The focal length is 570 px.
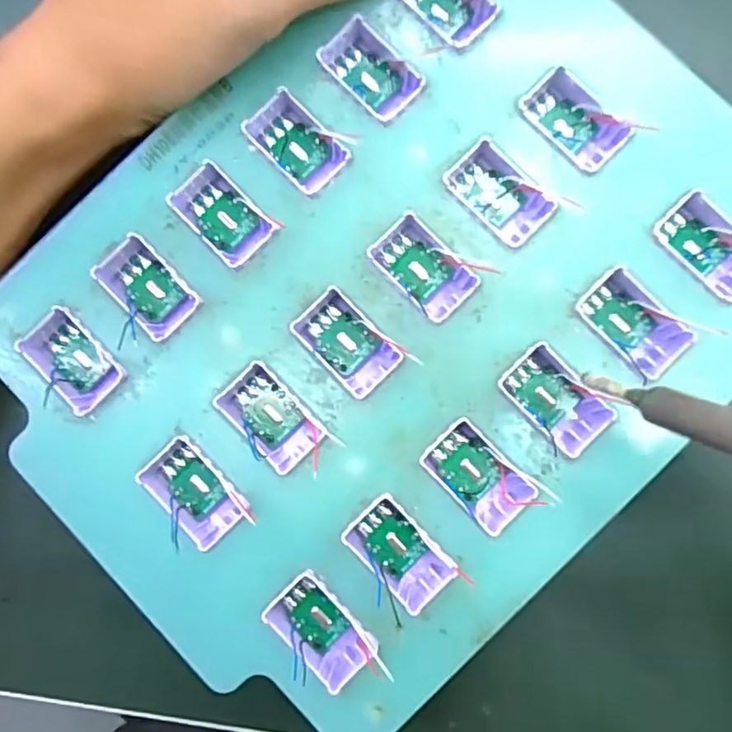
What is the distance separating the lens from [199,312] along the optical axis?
0.573 feet

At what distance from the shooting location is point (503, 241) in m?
0.17

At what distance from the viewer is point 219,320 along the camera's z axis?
0.17 m

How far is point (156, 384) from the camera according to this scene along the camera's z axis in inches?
6.82

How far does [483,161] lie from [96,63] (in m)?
0.12

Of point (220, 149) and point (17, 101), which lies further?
point (220, 149)

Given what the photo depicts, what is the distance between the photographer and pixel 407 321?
17.1 cm

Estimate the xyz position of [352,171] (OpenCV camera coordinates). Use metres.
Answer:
(-0.004, -0.060, 0.175)

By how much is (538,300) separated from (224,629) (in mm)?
136

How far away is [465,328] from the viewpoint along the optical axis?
0.556ft

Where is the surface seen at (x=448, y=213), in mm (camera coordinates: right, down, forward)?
(25, -46, 173)

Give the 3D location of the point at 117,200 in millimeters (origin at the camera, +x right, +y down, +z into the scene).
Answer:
(-77, -51, 177)

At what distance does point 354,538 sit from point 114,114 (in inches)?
5.80

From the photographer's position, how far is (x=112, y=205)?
17.7 cm

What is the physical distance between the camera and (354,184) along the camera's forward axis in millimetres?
174

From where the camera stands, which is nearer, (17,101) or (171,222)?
(17,101)

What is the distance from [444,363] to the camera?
16.9 centimetres

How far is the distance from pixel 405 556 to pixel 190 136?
0.15m

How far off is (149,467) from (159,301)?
5.2cm
